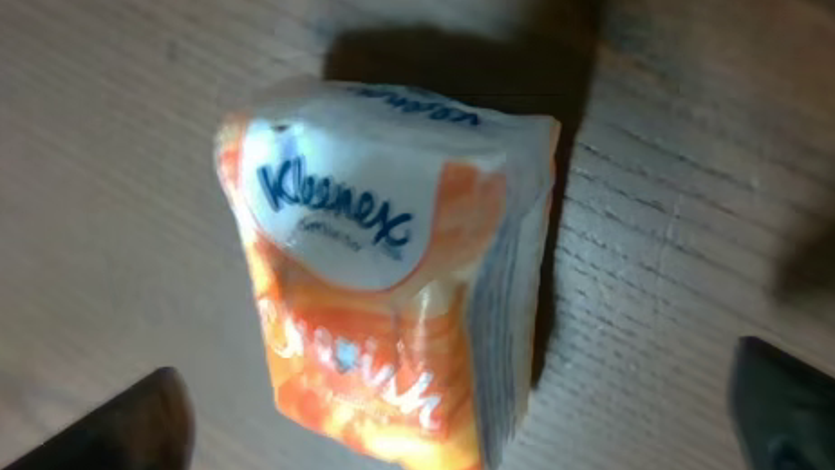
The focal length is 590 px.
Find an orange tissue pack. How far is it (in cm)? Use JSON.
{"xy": [385, 181], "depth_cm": 9.1}
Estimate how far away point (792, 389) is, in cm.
7.6
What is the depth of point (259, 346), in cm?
17.2
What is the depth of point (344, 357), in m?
0.105
